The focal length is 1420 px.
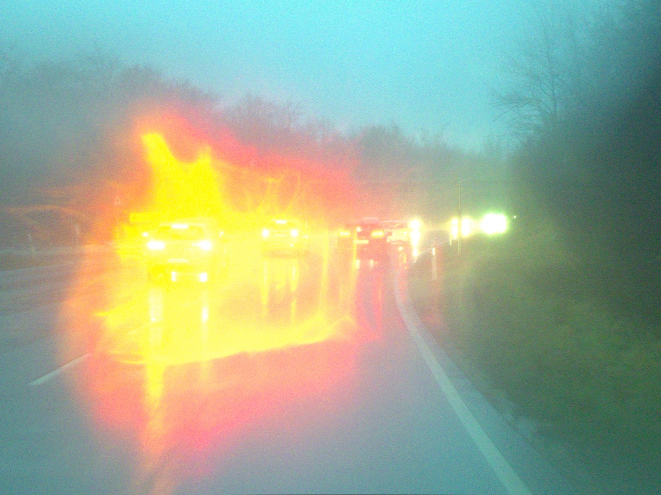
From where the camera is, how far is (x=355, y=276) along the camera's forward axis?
47.2 metres

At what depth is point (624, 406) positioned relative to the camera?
13150mm

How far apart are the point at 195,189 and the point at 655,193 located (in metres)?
46.0

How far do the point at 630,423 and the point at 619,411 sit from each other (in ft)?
2.10

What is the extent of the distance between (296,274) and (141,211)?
1782 cm

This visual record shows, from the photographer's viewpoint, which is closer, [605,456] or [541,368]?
[605,456]

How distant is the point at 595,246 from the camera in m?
35.1

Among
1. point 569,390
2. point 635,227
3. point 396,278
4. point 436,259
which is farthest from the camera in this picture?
point 396,278

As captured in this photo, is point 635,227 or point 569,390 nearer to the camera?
point 569,390

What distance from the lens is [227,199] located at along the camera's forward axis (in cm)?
7528

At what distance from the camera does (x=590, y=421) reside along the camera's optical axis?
11586 millimetres

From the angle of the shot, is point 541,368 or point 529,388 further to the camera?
point 541,368

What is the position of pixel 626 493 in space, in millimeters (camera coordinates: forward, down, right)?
(8910, 1540, 1863)

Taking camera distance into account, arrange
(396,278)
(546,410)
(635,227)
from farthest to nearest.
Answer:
1. (396,278)
2. (635,227)
3. (546,410)

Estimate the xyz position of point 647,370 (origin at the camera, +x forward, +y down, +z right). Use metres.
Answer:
(14.89, 1.29, 3.34)

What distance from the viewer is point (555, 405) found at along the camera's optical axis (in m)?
12.6

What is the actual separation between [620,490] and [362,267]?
38.3m

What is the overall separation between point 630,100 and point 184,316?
1201 cm

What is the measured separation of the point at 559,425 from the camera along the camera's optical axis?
11.7 meters

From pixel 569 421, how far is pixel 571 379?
223cm

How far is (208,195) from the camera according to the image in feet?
247

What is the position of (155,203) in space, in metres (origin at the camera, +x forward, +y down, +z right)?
(75.11, -2.30, -9.27)

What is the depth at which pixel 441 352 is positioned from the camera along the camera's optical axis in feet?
57.0
